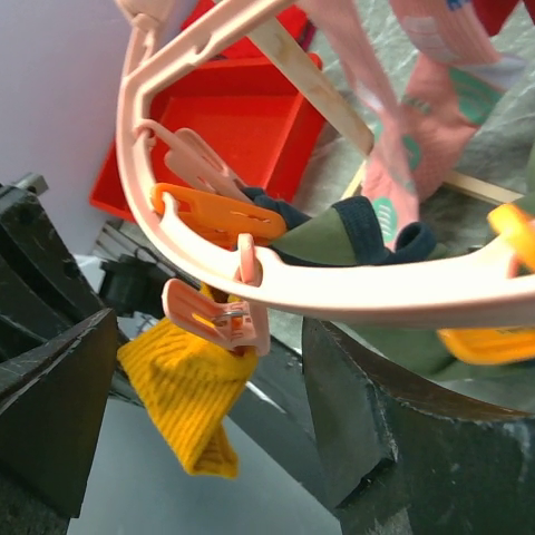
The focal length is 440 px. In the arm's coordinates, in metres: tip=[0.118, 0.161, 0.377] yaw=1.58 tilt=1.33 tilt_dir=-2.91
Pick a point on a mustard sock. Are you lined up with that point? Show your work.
Mustard sock: at (187, 381)
Spot straight below the gripper: (484, 391)
Offset right in the picture ≈ -0.041 m
Offset up in the picture ≈ -0.016 m (as if seen from straight overhead; perspective puts the point's pixel above the landing spot)
Picture right, in the arm's axes = (cos(yaw), sin(yaw)) = (cos(1.58), sin(1.58)) = (-0.009, 1.000)
Picture up, in the arm's axes = (-sin(yaw), cos(yaw)) = (-1.000, -0.009)
Move = offset right × picture right + offset up × picture up = -0.041 × (-0.009, 1.000) + (-0.016) × (-1.000, -0.009) = (0.016, -0.041) m
Goal = tip + move = (0.118, 0.161) + (0.016, -0.041) = (0.134, 0.120) m
Distance to move = √(0.016² + (-0.041)²) = 0.044 m
Lined up (within 0.02 m)? 0.044 ≥ 0.02, so no
